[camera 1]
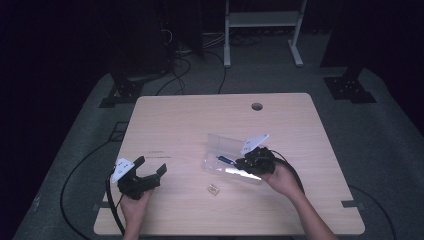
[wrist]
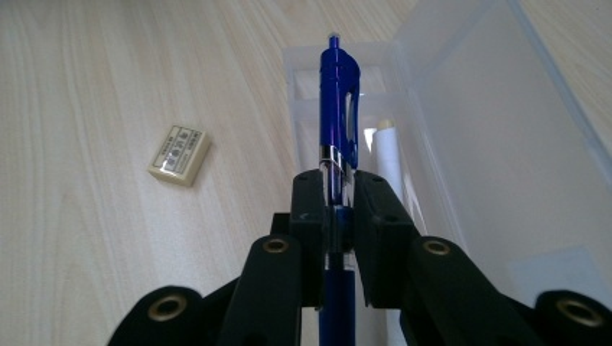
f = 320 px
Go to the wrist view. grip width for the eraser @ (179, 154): 0.9 inches
